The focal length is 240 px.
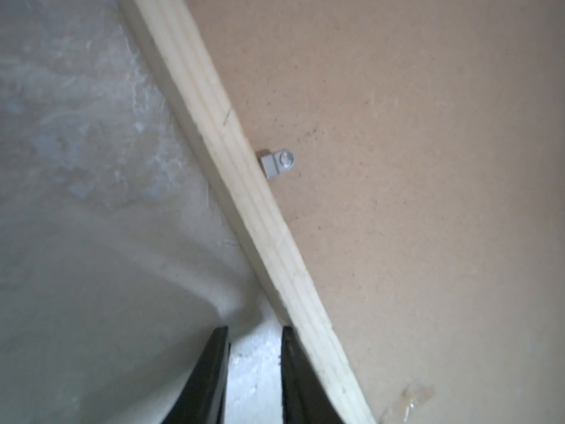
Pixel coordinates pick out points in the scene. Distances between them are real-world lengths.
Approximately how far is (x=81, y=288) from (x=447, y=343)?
20.0 centimetres

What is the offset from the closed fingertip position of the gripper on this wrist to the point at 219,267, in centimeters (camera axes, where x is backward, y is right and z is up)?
(-0.2, -1.4, 2.7)

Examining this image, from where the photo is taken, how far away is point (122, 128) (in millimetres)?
77

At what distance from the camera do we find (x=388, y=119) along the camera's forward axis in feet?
0.431

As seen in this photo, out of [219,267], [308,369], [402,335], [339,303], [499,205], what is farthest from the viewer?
[499,205]

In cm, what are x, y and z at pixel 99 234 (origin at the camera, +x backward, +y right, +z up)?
(-7.6, -6.4, -0.7)

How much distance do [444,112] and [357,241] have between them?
9.6cm

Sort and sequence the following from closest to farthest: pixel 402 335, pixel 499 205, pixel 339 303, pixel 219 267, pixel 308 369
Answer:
pixel 308 369, pixel 219 267, pixel 339 303, pixel 402 335, pixel 499 205

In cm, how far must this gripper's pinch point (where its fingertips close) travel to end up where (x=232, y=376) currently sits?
2.1

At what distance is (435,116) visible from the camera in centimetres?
15.0

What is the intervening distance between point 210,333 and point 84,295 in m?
0.048

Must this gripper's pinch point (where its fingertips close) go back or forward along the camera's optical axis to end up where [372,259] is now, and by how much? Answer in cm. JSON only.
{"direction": "forward", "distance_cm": 3.3}

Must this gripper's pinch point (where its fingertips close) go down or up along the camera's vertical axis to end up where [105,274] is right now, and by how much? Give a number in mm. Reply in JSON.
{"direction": "up", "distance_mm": 27}

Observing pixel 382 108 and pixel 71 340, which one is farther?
pixel 382 108

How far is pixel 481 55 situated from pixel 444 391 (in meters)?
0.201

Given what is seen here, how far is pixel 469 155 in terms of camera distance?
0.549 ft

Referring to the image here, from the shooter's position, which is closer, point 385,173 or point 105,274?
point 105,274

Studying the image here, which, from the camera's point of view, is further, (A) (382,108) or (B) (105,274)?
(A) (382,108)

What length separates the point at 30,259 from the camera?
0.067 m

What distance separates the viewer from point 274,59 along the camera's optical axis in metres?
0.096

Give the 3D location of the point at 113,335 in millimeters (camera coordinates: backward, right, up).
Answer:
(-79, -61, -42)

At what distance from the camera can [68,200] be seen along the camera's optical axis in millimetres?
71

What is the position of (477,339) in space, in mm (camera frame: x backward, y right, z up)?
(-180, 130, -80)

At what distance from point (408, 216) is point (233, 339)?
11.0 cm

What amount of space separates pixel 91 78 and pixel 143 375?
10.2cm

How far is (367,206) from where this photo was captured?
125 millimetres

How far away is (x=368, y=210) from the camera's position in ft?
0.411
